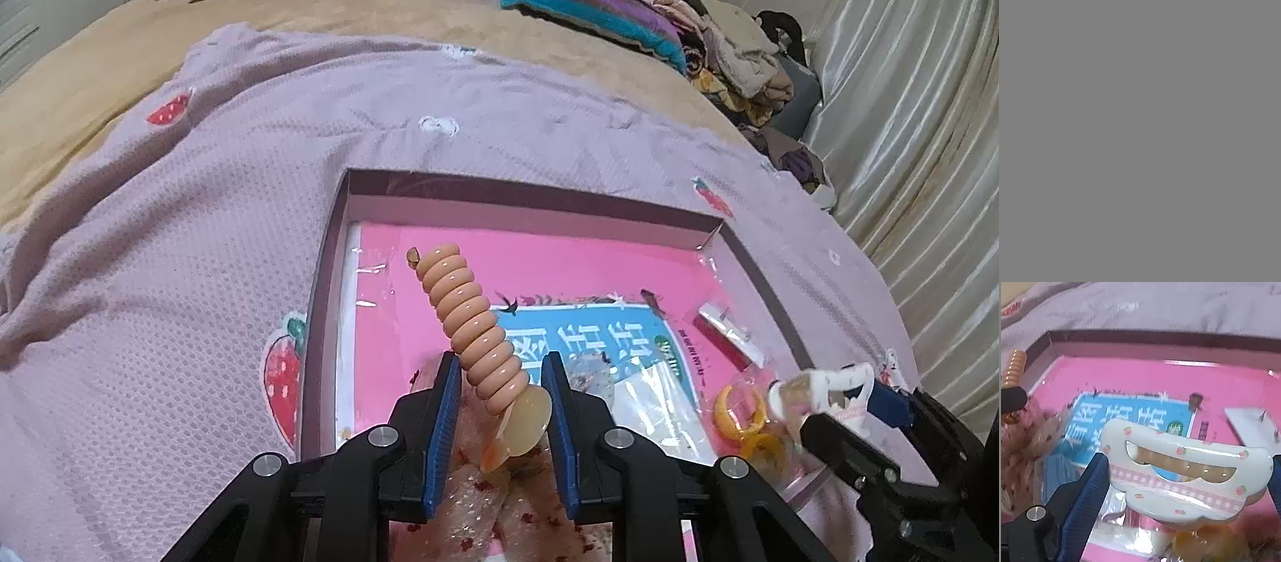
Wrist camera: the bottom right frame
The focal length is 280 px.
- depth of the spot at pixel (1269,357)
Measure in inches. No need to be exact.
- 10in
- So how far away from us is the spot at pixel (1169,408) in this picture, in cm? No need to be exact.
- 25cm
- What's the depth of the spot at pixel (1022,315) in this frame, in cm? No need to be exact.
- 46cm
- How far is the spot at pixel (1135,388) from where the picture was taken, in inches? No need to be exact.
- 11in
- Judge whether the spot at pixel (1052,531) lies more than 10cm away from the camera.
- no
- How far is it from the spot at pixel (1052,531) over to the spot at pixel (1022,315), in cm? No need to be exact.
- 49cm
